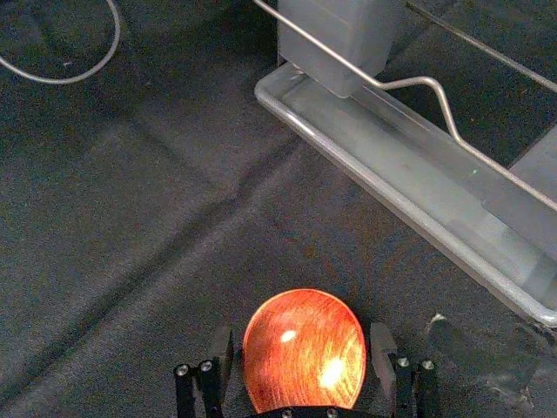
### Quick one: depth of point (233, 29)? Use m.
The camera is 0.297 meters from point (233, 29).

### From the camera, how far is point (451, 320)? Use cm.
19.6 centimeters or so.

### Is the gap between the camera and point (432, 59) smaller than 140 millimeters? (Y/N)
N.

